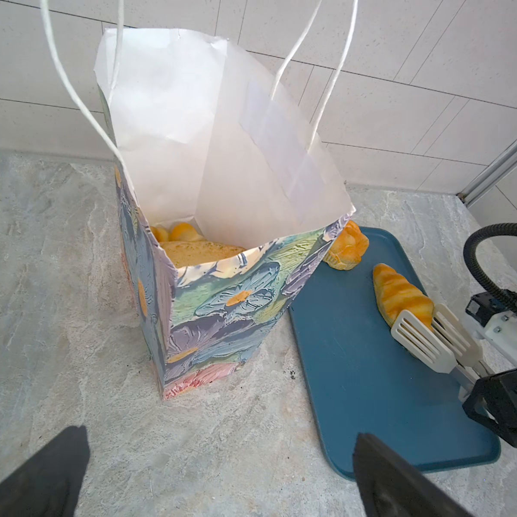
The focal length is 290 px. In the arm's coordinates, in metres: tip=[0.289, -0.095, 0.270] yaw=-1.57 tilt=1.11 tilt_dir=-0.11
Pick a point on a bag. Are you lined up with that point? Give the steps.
Bag: at (191, 81)
Going straight down, the gripper lands at: (165, 485)
Error right in the image ≈ -0.022 m (as if seen from straight overhead; perspective puts the point's pixel right of the landing spot)
Error up in the image ≈ 0.296 m
Image right, in the arm's axes = (cos(yaw), sin(yaw)) = (cos(-1.57), sin(-1.57)) = (0.001, -1.000)
Image up, in the arm's axes = (-sin(yaw), cos(yaw)) = (1.000, 0.001)
Move = error right × image right + error up × image up = -0.022 × (0.001, -1.000) + 0.296 × (1.000, 0.001) = (0.296, 0.022) m
Goal = tip + move = (0.289, -0.095) + (0.296, 0.022) = (0.585, -0.073) m
Length of the move = √(0.296² + 0.022²) = 0.297 m
Lined up (within 0.02 m)? 0.297 ≥ 0.02, so no
